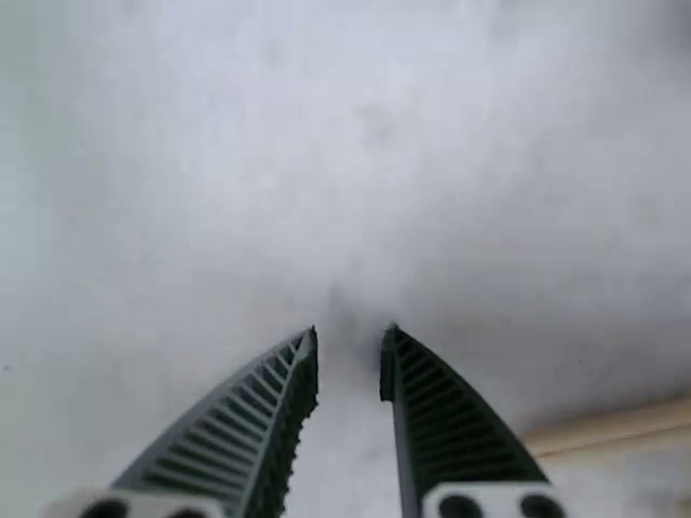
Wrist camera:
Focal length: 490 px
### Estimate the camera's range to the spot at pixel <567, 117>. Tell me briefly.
Depth: 125 millimetres.

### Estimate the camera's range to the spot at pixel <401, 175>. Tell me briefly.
Depth: 132 millimetres.

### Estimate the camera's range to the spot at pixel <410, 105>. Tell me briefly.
Depth: 129 millimetres.

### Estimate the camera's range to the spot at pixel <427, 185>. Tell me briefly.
Depth: 131 millimetres.

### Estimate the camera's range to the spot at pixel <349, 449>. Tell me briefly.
Depth: 147 millimetres.

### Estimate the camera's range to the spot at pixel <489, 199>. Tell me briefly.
Depth: 130 millimetres.

